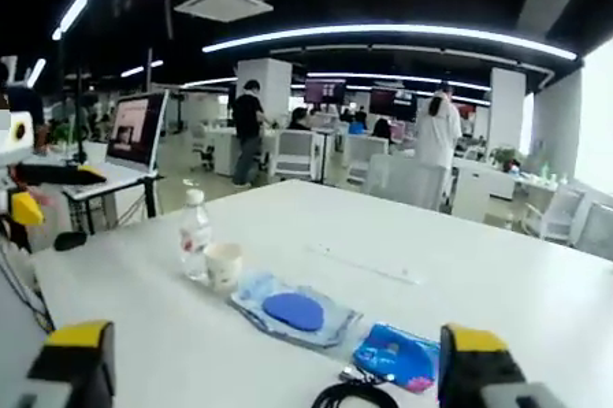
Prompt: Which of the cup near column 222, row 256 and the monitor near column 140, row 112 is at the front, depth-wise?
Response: the cup

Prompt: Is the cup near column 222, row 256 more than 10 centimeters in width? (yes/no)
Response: no

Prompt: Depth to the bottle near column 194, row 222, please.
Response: 51.0 centimeters

